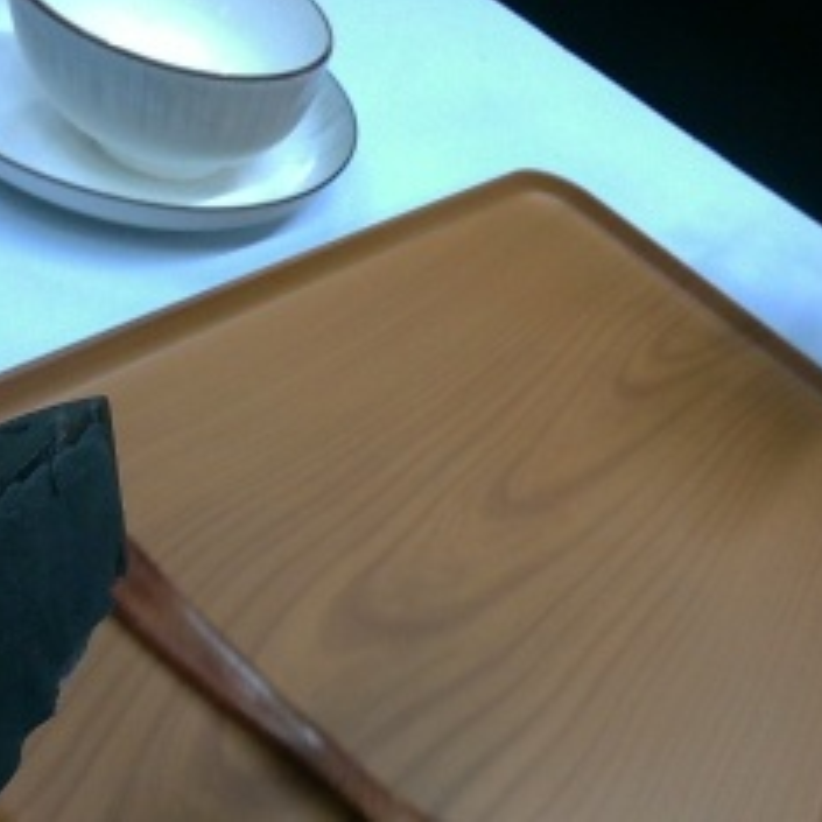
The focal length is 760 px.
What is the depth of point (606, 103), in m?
0.557
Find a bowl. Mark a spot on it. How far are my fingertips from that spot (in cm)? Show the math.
Where the fingertips would meet: pixel (492, 446), depth ≈ 11.2 cm
Bowl: pixel (180, 89), depth ≈ 25.0 cm
Ahead = object depth − fingertip depth = 25.0 − 11.2 = 13.8 cm
Right of the fingertips ≈ -9.0 cm
Down from the fingertips ≈ -11.0 cm
Total distance = √(ahead² + right² + down²) = √(13.8² + (-9.0)² + (-11.0)²) = 19.8 cm
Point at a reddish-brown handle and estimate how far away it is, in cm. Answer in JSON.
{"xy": [159, 613], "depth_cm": 19.5}
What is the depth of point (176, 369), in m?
0.252
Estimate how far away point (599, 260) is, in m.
0.397
